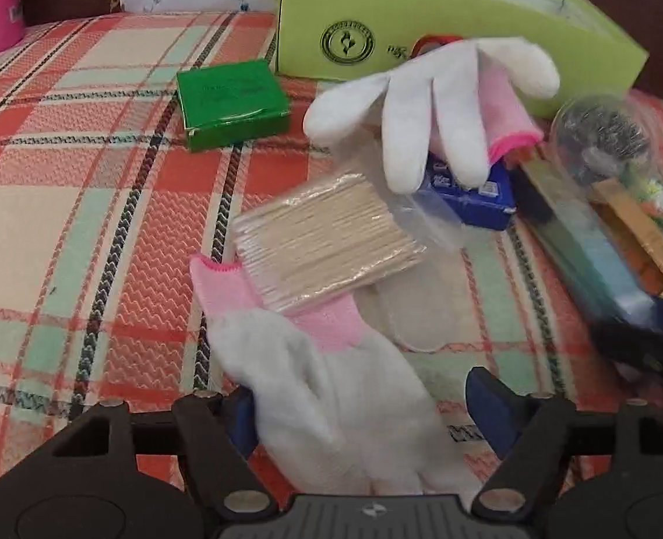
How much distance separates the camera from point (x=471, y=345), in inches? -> 7 in
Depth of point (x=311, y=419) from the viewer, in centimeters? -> 13 cm
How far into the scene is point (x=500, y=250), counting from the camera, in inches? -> 9 in
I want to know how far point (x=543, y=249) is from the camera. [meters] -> 0.22 m
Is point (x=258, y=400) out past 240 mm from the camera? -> Nope
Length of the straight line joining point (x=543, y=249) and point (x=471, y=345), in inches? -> 3 in
